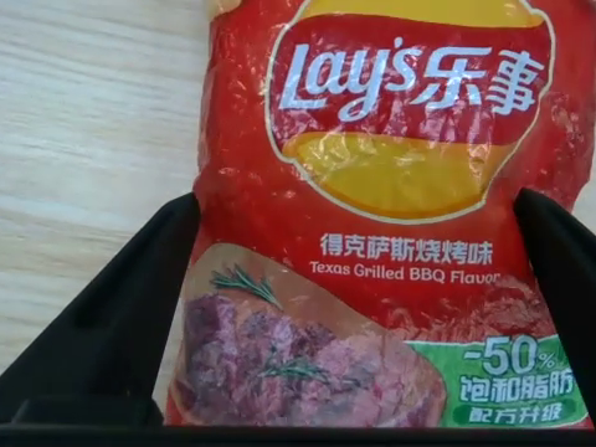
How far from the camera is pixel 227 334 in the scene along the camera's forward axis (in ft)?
0.43

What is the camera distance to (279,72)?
12.2 cm

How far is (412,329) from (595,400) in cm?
4.9

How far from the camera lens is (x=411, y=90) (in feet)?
0.38

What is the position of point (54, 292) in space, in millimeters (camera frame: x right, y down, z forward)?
(-105, 30, 184)

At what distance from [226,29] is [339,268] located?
8.2 centimetres

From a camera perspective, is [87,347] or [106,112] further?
[106,112]

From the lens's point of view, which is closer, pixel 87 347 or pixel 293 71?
pixel 87 347

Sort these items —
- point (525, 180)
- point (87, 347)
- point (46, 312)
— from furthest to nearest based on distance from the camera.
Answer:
point (46, 312) → point (525, 180) → point (87, 347)

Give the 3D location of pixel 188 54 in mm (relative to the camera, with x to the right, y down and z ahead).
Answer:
(-52, -81, 199)

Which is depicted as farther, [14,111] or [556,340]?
[14,111]

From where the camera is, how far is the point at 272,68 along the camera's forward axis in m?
0.12

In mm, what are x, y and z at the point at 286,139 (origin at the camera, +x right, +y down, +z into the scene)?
(-3, -25, 121)

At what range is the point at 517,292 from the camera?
11.4 cm

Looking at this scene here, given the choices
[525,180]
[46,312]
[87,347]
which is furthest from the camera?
[46,312]

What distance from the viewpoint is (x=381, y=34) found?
4.60 inches

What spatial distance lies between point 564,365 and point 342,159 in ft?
0.31

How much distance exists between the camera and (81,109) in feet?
0.64

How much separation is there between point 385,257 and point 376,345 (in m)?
0.03

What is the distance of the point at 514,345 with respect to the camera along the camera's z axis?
0.12 m

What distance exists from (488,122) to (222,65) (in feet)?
0.27

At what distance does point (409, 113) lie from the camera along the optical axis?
115 mm

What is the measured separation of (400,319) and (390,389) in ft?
0.08
